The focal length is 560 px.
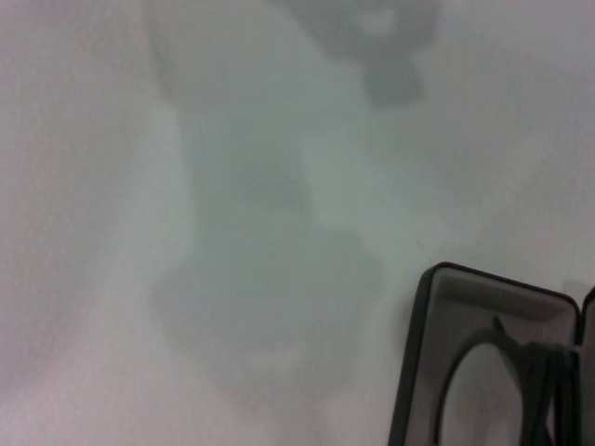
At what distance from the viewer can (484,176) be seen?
280 millimetres

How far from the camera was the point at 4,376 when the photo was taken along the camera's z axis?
22.3cm

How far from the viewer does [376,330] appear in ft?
0.83

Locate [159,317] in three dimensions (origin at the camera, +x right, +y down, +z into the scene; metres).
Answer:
(-0.061, 0.039, 0.238)

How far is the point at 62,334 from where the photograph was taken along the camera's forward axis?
23.0 cm

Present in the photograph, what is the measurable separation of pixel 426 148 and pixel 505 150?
0.04 meters

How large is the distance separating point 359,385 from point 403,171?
103 mm

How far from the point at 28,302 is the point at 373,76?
0.615ft

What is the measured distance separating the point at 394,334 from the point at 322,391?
41mm

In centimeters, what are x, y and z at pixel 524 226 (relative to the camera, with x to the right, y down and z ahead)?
(10.8, 0.0, 27.8)

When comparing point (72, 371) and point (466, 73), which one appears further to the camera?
point (466, 73)

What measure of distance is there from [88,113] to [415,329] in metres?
0.17

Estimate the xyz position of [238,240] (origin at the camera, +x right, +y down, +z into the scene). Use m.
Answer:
(-0.029, 0.007, 0.251)

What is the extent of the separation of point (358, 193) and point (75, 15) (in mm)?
154

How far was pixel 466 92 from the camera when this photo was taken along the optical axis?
0.29 meters

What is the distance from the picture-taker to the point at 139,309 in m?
0.24

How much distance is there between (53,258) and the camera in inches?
9.27

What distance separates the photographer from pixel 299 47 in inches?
10.96

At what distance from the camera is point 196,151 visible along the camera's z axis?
0.26 m

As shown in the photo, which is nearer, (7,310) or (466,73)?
(7,310)
